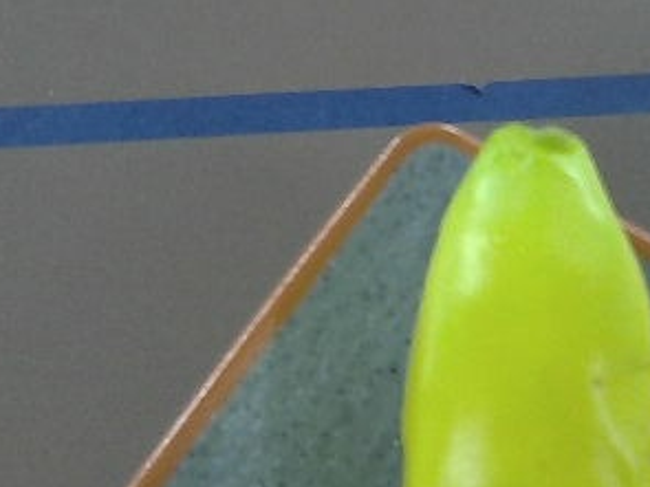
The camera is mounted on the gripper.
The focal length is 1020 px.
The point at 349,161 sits 23.6 cm from the camera.
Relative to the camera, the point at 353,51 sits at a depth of 24.5 cm.
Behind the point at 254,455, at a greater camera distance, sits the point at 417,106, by 8.0 cm.
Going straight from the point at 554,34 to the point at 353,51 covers 4.8 cm.
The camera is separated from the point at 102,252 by 23.4 cm.
